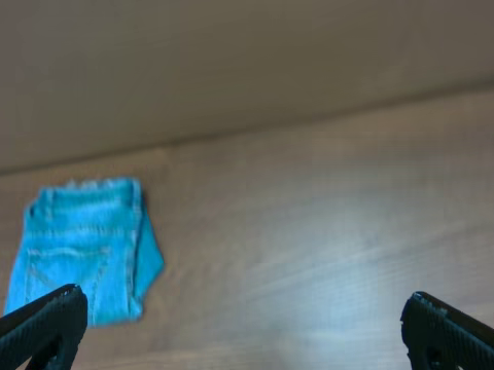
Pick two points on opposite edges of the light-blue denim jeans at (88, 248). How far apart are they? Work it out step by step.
True span ~ 23.5 cm
Edge pixels: (22, 239), (162, 259)
Apparent span = sqrt((162 - 22)**2 + (259 - 239)**2) = 141 px
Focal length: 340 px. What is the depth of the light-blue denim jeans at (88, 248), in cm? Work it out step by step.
Depth = focal length * true span / apparent span = 340 * 23.5 / 141 = 56.7 cm
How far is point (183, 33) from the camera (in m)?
0.43
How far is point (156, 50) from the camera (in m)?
0.45
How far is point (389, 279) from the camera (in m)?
0.50
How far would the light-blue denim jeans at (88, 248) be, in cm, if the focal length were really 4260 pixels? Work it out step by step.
Depth = focal length * true span / apparent span = 4260 * 23.5 / 141 = 710.0 cm
